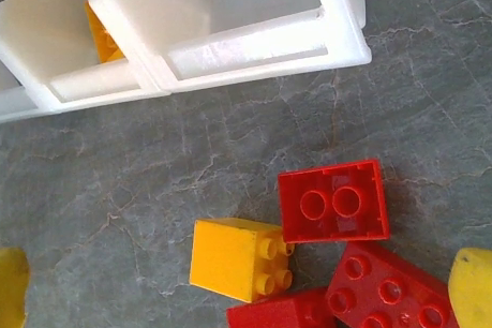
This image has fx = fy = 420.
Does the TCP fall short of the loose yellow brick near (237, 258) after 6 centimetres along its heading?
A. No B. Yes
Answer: B
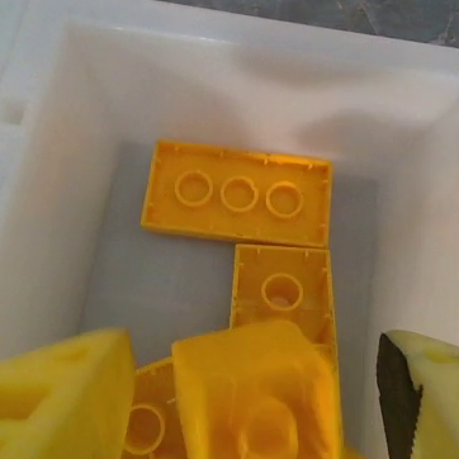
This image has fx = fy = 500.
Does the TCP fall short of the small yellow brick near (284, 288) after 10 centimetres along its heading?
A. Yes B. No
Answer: B
